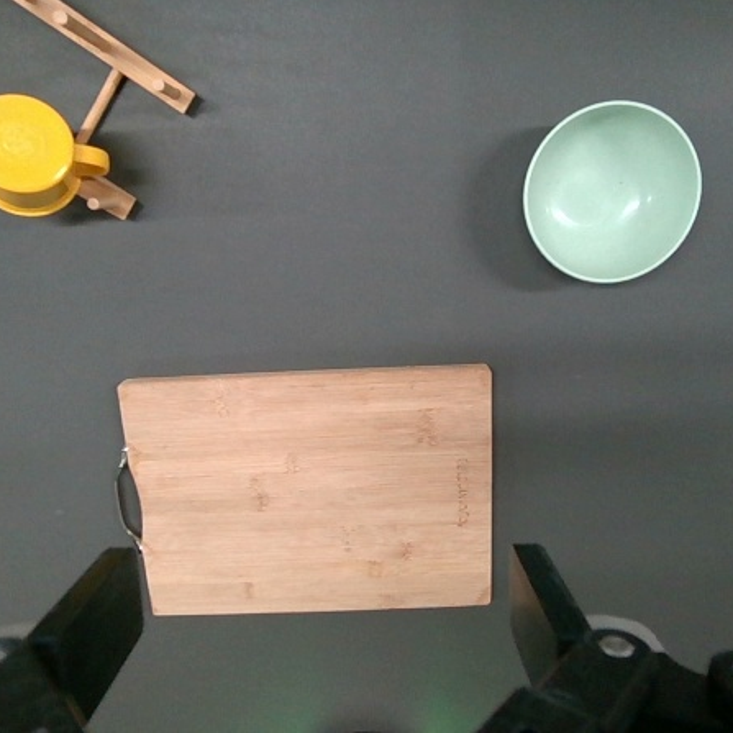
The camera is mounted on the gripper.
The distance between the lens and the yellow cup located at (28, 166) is 16.9 in.
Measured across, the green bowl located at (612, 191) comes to 5.3 in.
